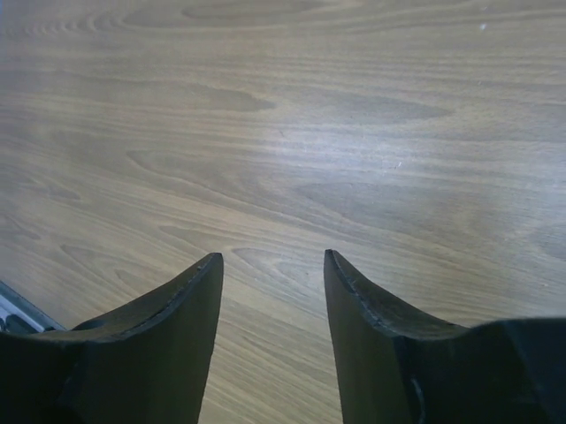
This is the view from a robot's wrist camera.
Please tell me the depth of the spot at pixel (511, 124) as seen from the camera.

roughly 204 mm

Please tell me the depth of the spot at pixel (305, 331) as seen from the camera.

roughly 278 mm

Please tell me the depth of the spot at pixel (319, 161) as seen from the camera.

roughly 269 mm

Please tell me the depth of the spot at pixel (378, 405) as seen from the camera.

roughly 66 mm

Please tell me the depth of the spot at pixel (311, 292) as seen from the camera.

roughly 274 mm

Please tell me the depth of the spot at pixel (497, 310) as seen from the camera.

roughly 210 mm

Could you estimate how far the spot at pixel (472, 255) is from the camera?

roughly 216 mm

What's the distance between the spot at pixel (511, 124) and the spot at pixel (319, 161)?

roughly 126 mm

